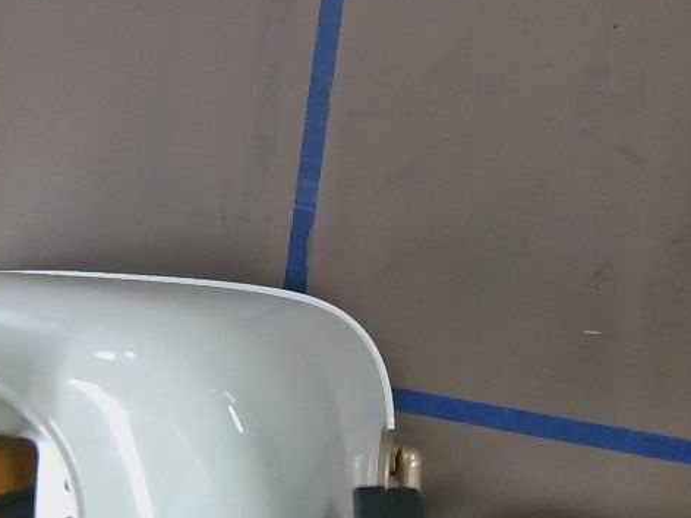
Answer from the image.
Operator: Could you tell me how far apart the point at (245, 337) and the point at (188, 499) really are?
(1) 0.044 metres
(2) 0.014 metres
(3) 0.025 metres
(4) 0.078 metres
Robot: 1
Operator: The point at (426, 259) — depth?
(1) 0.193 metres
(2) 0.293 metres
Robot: 2
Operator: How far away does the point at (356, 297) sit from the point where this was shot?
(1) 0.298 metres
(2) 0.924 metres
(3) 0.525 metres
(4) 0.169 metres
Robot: 1
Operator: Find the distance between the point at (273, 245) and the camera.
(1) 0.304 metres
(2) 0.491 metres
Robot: 1
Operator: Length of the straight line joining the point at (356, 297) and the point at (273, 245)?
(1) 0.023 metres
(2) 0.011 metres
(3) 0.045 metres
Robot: 3
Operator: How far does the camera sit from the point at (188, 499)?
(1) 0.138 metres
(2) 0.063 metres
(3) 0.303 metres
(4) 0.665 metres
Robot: 1
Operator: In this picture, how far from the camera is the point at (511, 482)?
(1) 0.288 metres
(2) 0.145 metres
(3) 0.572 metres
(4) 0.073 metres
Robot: 1
